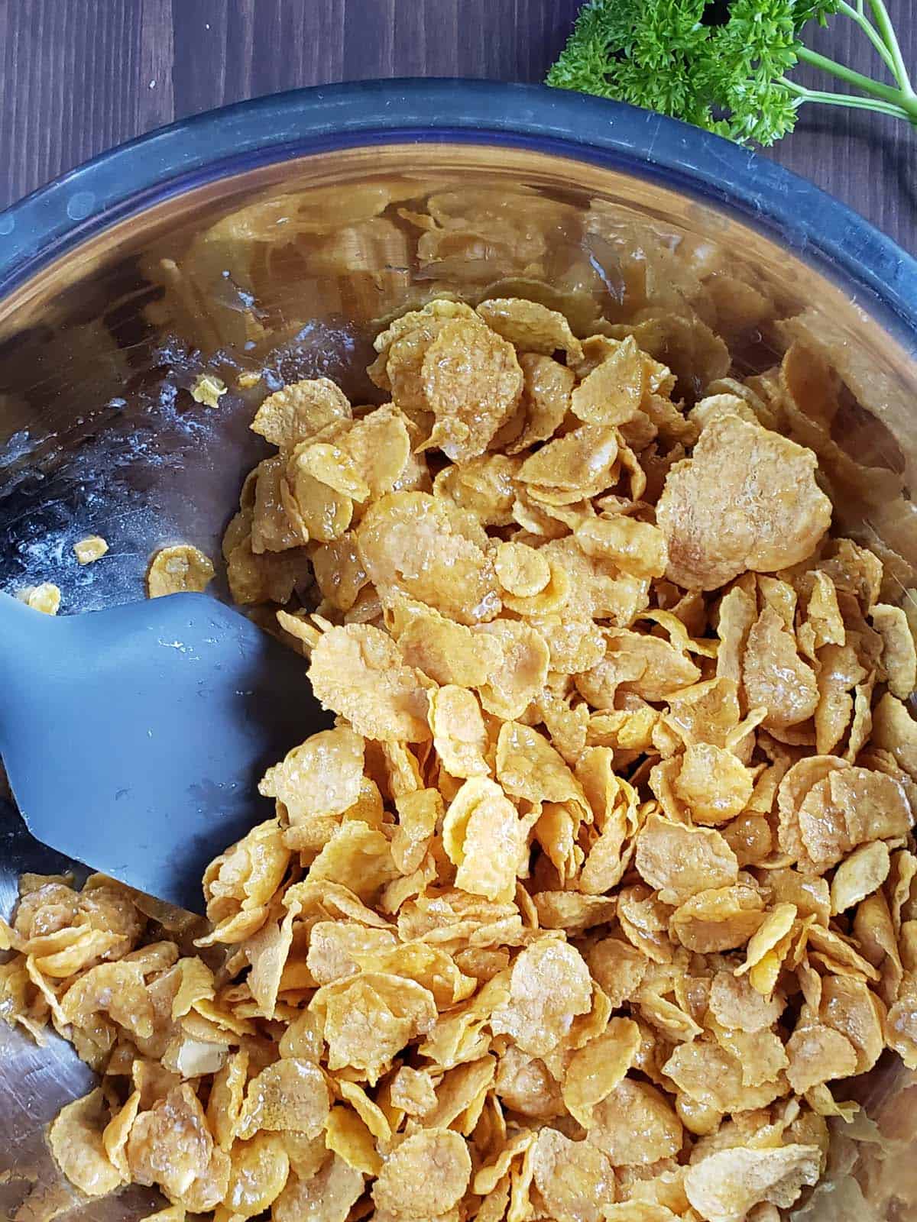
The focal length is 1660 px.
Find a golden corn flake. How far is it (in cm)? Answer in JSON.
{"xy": [740, 506], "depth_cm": 33.6}
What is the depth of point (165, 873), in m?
0.353
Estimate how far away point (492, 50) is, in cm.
39.8
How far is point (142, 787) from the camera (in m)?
0.352
